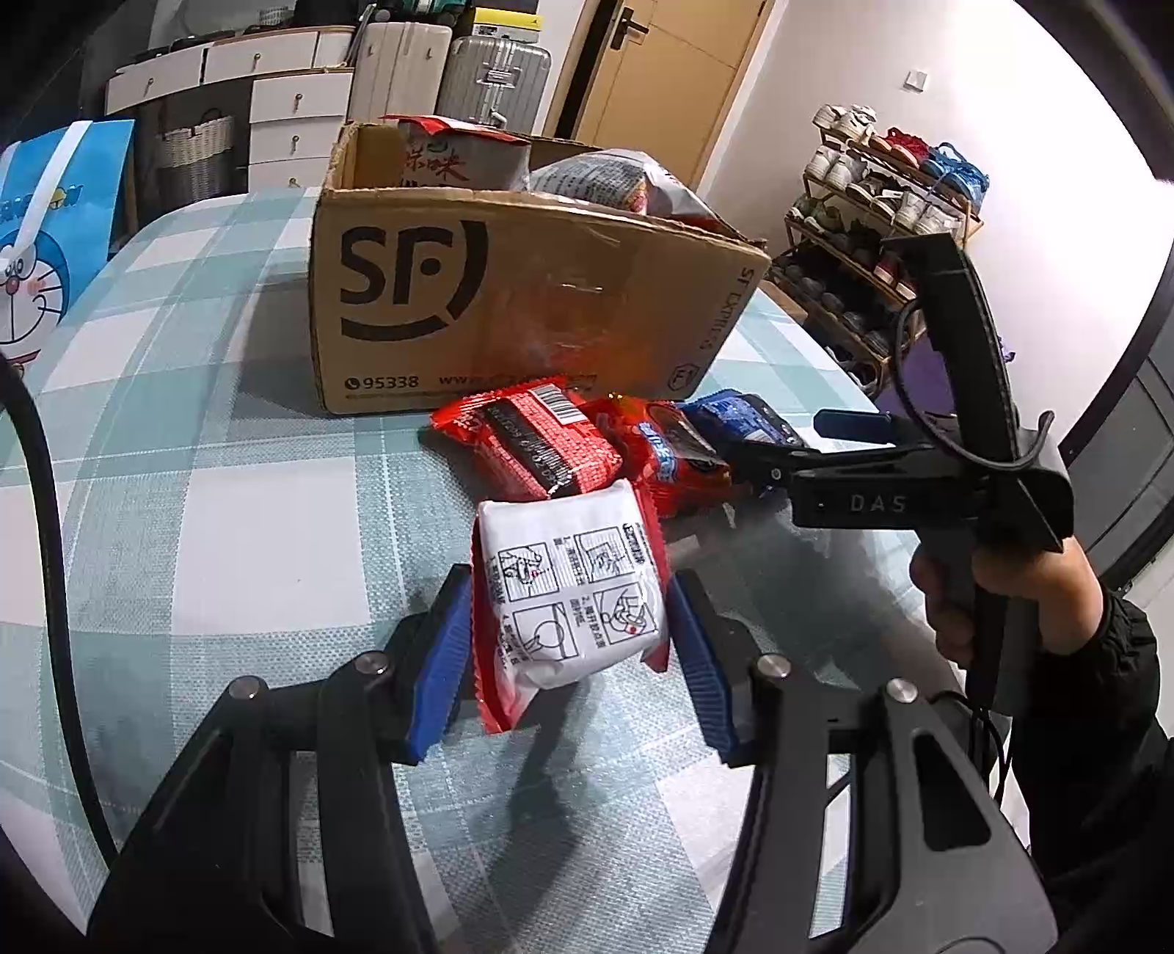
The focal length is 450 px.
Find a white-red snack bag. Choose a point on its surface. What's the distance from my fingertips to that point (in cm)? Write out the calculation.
Where the fingertips would meet: at (573, 588), depth ~ 13.1 cm
White-red snack bag: at (569, 574), depth ~ 11.0 cm
Ahead = object depth - fingertip depth = 11.0 - 13.1 = -2.1 cm
Right of the fingertips ~ -0.1 cm
Down from the fingertips ~ -0.9 cm
Total distance = sqrt(ahead**2 + right**2 + down**2) = sqrt((-2.1)**2 + (-0.1)**2 + (-0.9)**2) = 2.3 cm
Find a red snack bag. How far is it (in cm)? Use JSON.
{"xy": [670, 459], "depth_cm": 20.0}
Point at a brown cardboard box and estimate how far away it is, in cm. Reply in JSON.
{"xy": [442, 296], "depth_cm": 17.6}
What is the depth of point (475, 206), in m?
0.150
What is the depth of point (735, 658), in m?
0.079
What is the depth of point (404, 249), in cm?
15.3
